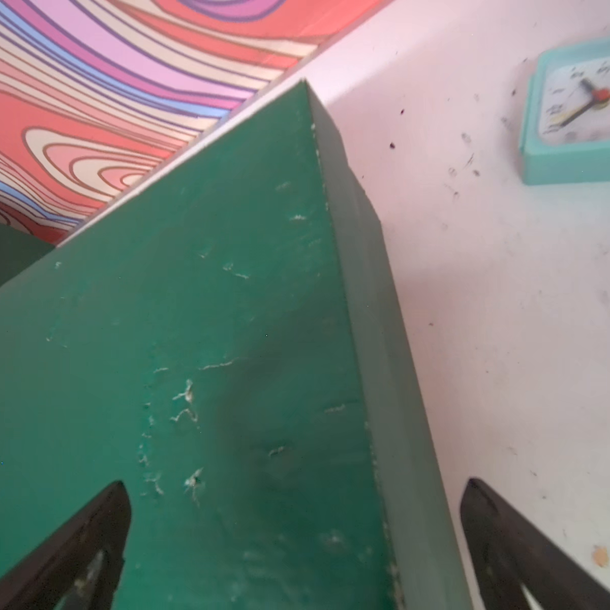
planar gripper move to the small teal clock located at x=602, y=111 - right 5.9 inches, then up 3.6 inches
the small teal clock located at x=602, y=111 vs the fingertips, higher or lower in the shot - higher
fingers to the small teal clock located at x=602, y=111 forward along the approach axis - 5.1 inches
